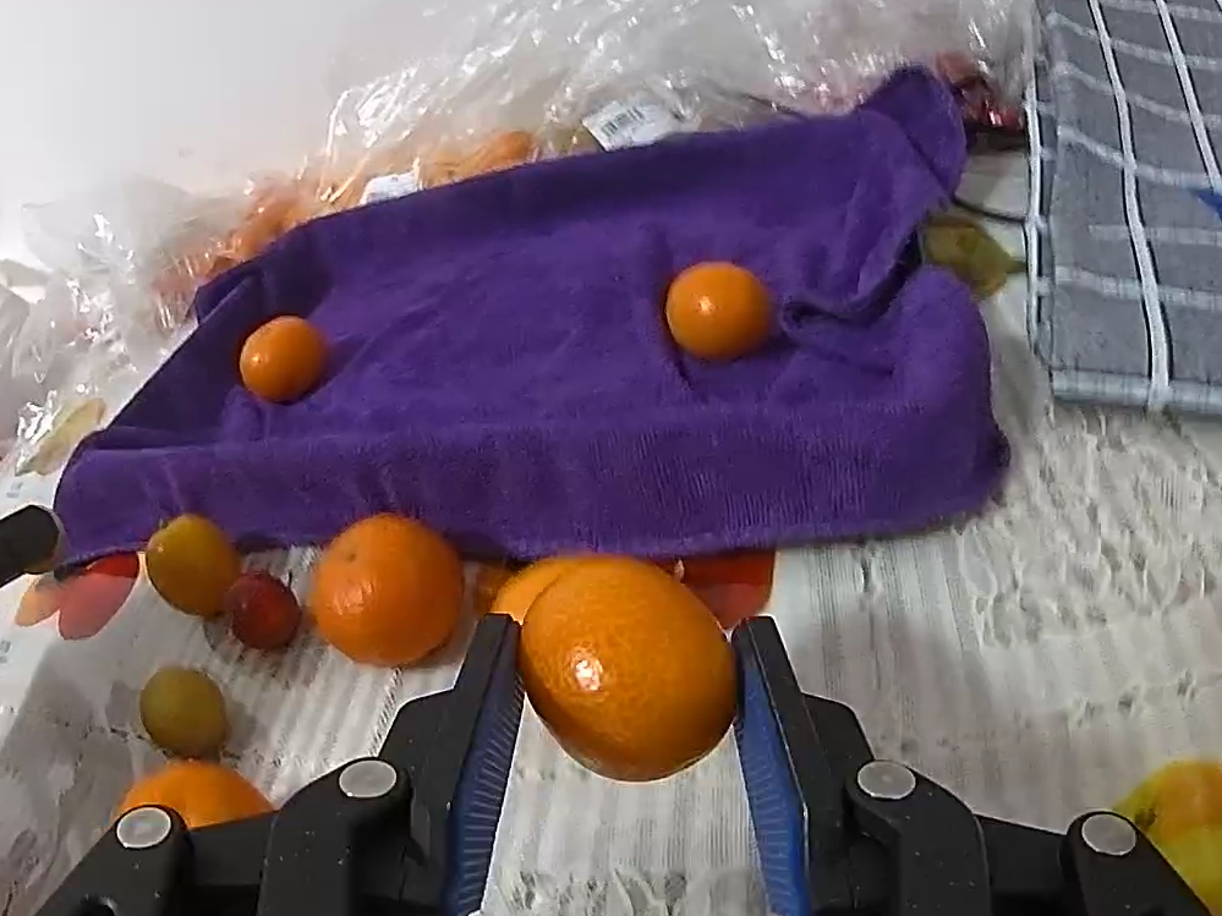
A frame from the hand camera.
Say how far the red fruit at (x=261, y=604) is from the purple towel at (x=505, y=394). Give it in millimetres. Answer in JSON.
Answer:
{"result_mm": 113}
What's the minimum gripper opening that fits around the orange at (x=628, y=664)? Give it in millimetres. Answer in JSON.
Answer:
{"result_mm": 29}
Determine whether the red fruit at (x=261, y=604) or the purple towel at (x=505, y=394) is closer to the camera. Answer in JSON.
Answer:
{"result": "red fruit"}
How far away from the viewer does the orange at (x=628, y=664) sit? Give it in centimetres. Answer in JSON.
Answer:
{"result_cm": 10.1}
